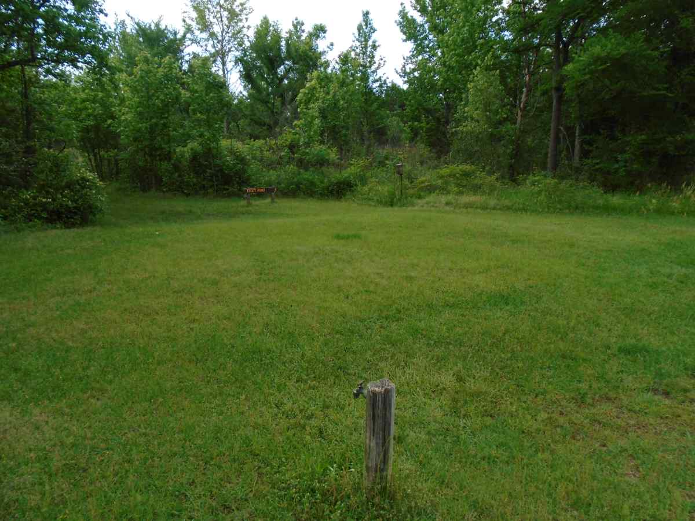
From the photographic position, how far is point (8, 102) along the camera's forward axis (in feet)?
37.5

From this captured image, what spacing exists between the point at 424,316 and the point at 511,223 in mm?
7011

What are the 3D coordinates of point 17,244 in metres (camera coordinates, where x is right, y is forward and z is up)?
(-6.60, 7.75, 0.33)

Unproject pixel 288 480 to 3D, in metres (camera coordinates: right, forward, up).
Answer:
(-0.34, 2.23, -1.27)

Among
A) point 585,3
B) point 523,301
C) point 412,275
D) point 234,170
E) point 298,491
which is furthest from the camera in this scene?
point 234,170

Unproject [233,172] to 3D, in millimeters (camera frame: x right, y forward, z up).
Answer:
(-5533, 18844, 4294)

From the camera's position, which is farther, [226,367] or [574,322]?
[574,322]

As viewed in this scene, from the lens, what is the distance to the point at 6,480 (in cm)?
221

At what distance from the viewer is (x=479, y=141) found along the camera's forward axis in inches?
739

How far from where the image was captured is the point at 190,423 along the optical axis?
105 inches

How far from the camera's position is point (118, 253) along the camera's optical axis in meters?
7.13

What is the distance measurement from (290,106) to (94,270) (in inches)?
1072

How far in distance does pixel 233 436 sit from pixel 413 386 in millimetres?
1389

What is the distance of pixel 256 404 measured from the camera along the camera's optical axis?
288 centimetres

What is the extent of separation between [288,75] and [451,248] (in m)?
27.8

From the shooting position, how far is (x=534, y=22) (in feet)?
50.6

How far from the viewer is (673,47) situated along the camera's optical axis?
14797 millimetres

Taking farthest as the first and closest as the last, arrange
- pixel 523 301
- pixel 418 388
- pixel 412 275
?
pixel 412 275
pixel 523 301
pixel 418 388

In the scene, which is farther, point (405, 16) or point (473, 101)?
point (405, 16)

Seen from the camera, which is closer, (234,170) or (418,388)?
(418,388)

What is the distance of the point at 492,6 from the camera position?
19.5m

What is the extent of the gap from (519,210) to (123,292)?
39.2ft

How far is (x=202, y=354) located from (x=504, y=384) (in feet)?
8.63
